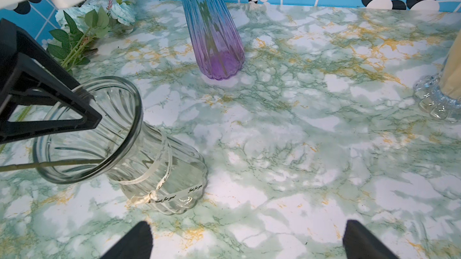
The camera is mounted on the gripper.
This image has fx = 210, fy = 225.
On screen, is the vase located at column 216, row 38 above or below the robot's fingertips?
above
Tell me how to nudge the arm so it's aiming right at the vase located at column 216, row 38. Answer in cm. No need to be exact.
left: 5 cm, then up: 2 cm
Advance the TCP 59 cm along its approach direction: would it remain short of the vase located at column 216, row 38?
no
